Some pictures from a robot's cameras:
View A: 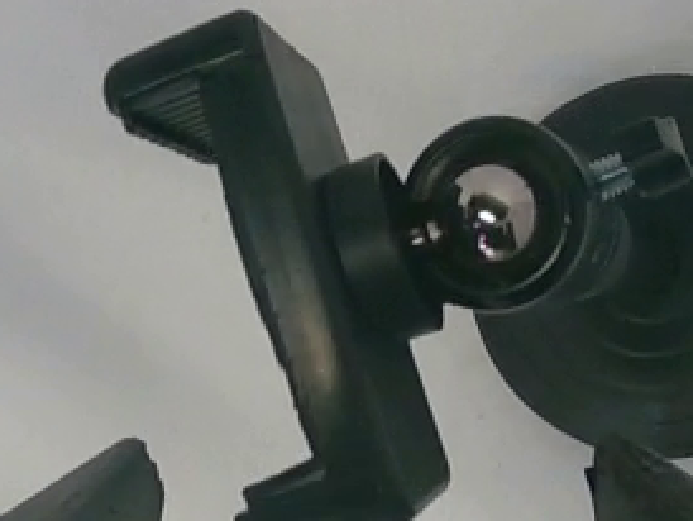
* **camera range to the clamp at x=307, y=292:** 130 mm
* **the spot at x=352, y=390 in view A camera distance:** 128 mm
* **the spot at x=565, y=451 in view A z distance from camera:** 303 mm
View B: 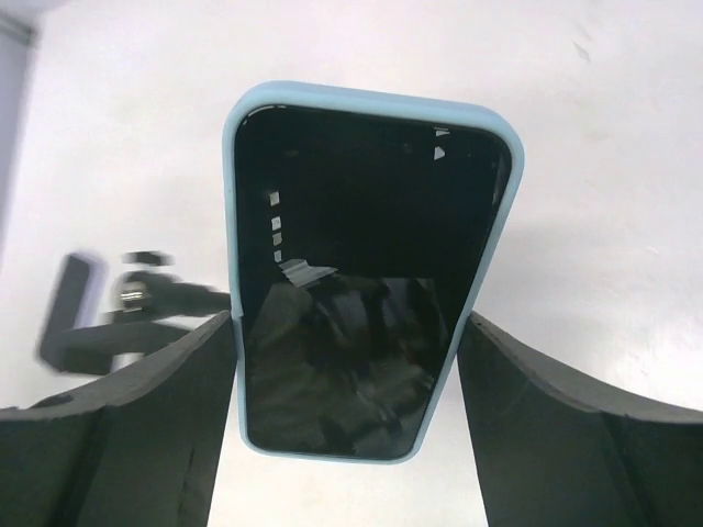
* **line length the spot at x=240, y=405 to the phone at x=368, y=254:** 83 mm
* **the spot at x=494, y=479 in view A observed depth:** 312 mm
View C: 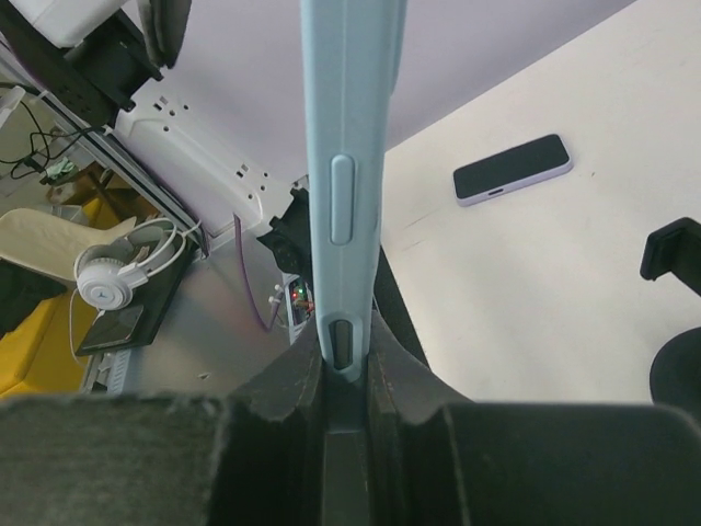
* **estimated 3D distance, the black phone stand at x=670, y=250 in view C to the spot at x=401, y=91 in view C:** 642 mm
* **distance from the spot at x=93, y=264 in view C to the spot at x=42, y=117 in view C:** 264 mm
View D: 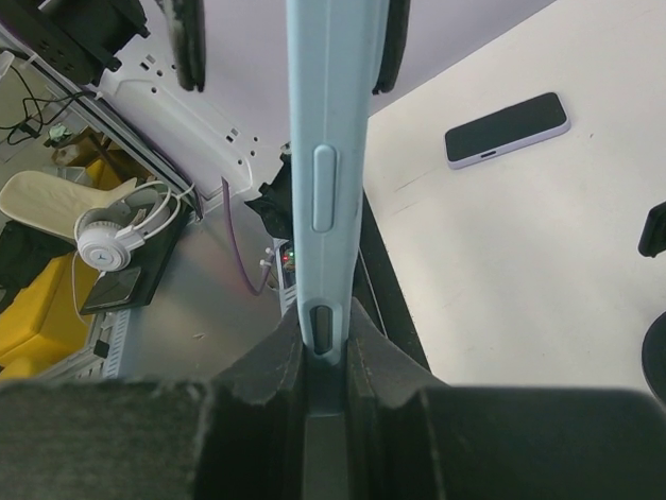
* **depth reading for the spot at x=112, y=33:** 383 mm
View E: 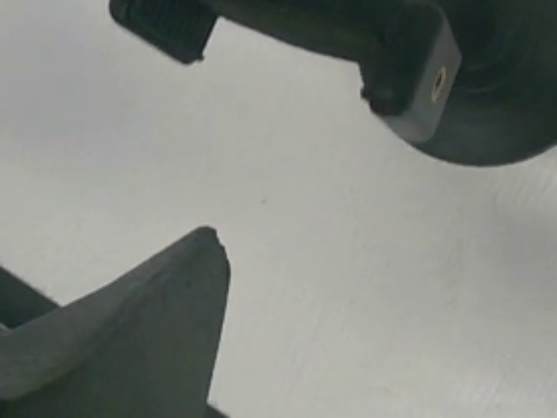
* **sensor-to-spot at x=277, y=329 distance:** 375 mm
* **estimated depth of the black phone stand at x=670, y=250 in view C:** 223 mm
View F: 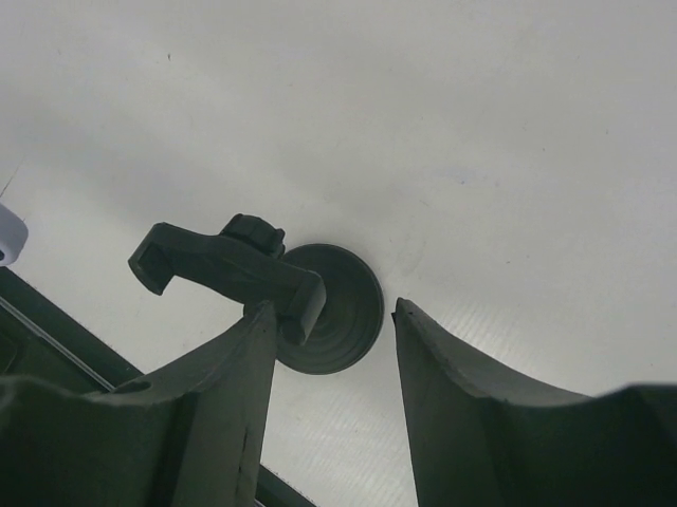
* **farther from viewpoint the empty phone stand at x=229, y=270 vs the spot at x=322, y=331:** the spot at x=322, y=331
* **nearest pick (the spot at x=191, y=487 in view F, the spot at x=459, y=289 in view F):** the spot at x=191, y=487 in view F
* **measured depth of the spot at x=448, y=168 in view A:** 139 mm
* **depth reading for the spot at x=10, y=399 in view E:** 77 mm
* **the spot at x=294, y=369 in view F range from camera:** 353 mm
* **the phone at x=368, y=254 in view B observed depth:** 121 mm
